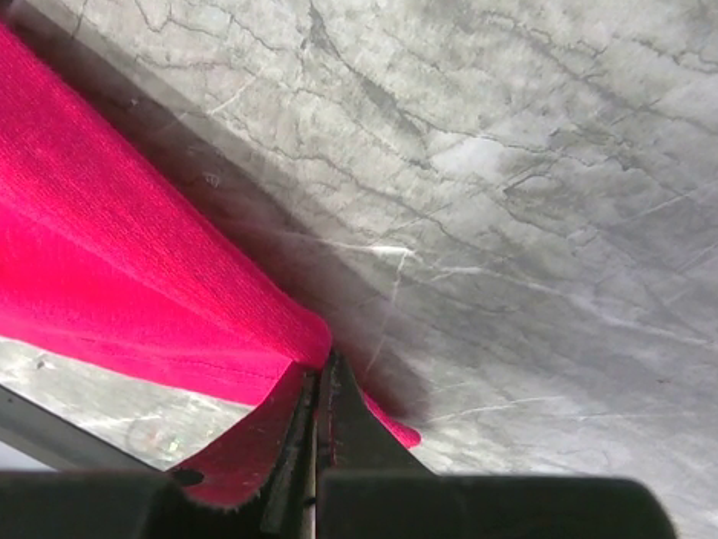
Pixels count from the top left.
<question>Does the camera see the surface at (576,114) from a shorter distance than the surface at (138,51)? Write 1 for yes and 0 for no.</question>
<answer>1</answer>
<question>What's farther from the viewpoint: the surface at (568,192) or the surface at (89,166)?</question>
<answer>surface at (89,166)</answer>
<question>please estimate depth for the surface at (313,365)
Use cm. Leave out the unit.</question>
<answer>13.4</answer>
